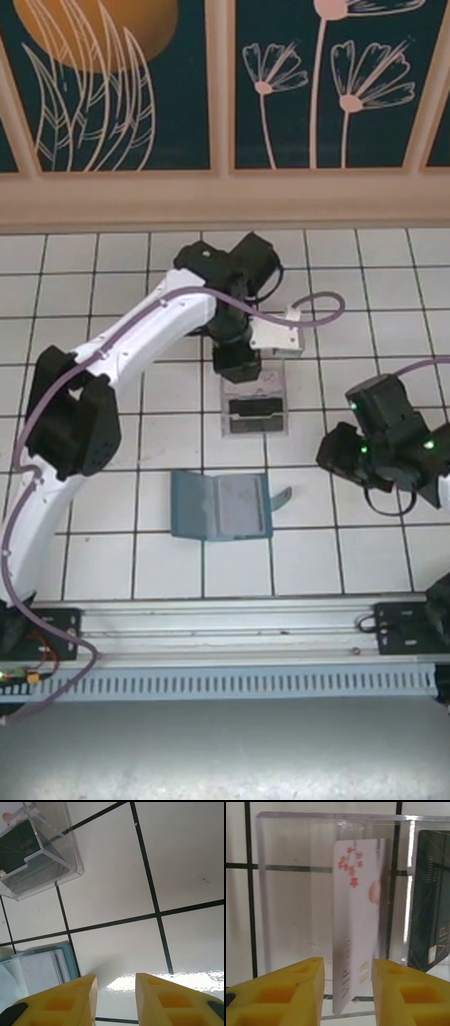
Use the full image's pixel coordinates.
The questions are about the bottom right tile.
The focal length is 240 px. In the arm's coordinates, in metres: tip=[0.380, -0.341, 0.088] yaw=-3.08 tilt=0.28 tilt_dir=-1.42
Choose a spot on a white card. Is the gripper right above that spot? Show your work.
White card: pixel (358, 918)
Where the gripper would land: (349, 941)
Gap right in the picture ≈ 0.004 m
Gap up in the picture ≈ 0.011 m
Picture right, in the arm's axes = (cos(yaw), sin(yaw)) = (cos(-3.08), sin(-3.08)) = (-0.998, -0.062)
Picture up, in the arm's axes = (-sin(yaw), cos(yaw)) = (0.062, -0.998)
Move = gap right · picture right + gap up · picture up = 0.004 · (-0.998, -0.062) + 0.011 · (0.062, -0.998) = (-0.003, -0.011) m
New position = tip + move = (0.380, -0.341) + (-0.003, -0.011) = (0.377, -0.352) m
Length of the move = √((-0.003)² + (-0.011)²) = 0.011 m
Lined up (within 0.02 m)? 0.011 < 0.02, so yes
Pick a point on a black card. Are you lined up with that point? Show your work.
Black card: pixel (435, 900)
Where the gripper would land: (349, 941)
Gap right in the picture ≈ 0.048 m
Gap up in the picture ≈ 0.017 m
Picture right, in the arm's axes = (cos(yaw), sin(yaw)) = (cos(-3.08), sin(-3.08)) = (-0.998, -0.062)
Picture up, in the arm's axes = (-sin(yaw), cos(yaw)) = (0.062, -0.998)
Move = gap right · picture right + gap up · picture up = 0.048 · (-0.998, -0.062) + 0.017 · (0.062, -0.998) = (-0.047, -0.020) m
New position = tip + move = (0.380, -0.341) + (-0.047, -0.020) = (0.333, -0.361) m
Length of the move = √((-0.047)² + (-0.020)²) = 0.051 m
Lined up (within 0.02 m)? 0.051 ≥ 0.02, so no
